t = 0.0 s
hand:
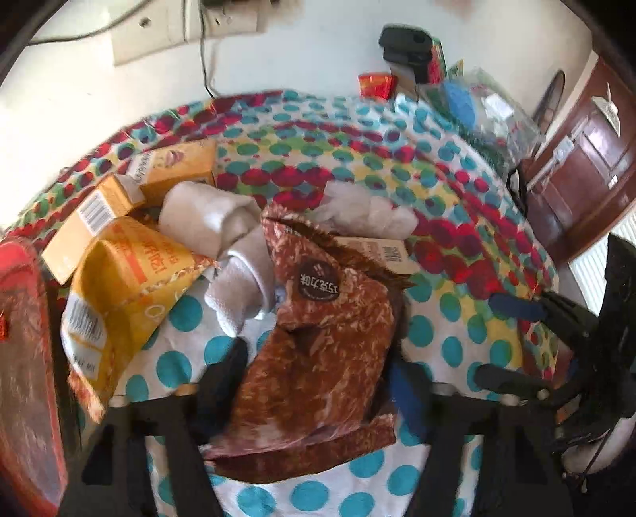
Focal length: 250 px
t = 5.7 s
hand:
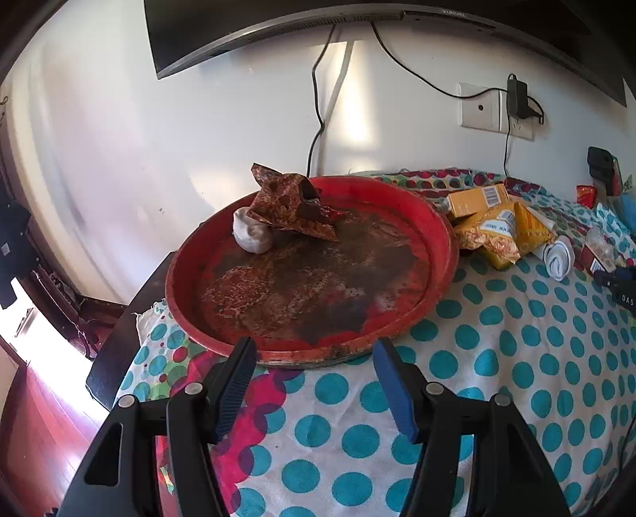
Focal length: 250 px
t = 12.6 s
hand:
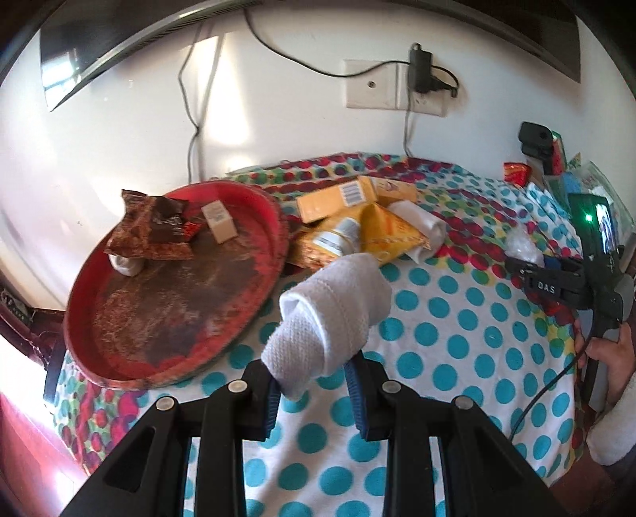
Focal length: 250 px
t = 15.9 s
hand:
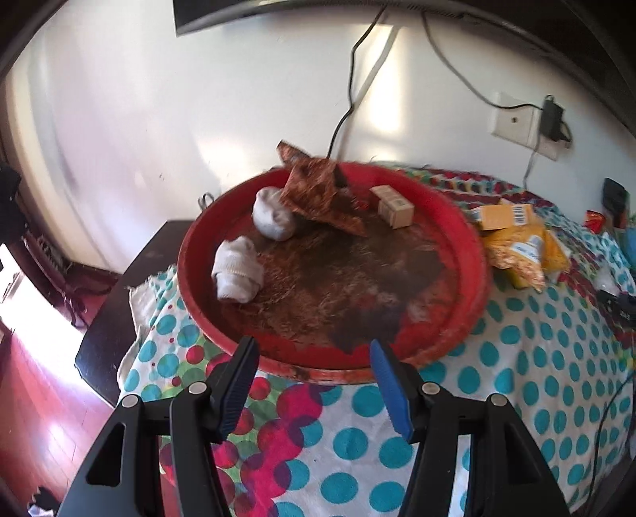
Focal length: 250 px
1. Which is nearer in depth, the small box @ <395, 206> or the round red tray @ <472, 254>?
round red tray
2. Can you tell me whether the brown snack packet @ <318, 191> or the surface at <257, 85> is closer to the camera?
brown snack packet @ <318, 191>
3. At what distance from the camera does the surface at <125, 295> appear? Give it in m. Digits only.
0.428
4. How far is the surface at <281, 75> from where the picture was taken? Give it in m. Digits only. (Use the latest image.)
0.311
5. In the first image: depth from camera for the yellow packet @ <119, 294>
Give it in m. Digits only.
0.095
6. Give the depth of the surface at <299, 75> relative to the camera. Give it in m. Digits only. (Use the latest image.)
0.308
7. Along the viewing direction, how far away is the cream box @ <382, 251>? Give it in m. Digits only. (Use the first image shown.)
0.154
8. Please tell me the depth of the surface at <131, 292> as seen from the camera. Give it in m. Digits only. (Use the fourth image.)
0.430
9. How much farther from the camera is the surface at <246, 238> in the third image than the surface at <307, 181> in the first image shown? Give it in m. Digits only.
0.085
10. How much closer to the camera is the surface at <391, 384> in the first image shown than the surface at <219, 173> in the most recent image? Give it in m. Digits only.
0.397
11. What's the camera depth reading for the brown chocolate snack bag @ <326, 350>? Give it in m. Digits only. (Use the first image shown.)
0.091
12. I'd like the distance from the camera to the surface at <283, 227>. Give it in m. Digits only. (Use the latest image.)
0.255
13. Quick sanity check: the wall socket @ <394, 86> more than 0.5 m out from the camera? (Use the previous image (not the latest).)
No.
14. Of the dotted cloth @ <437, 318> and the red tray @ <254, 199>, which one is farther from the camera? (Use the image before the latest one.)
red tray
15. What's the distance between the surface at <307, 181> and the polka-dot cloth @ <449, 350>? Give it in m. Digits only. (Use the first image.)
0.188
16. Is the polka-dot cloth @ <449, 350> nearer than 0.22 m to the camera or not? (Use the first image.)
Yes.
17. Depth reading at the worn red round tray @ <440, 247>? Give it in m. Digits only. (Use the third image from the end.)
0.231
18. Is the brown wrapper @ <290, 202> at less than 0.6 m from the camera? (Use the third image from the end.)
Yes.
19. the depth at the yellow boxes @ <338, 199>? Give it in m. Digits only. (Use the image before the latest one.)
0.253
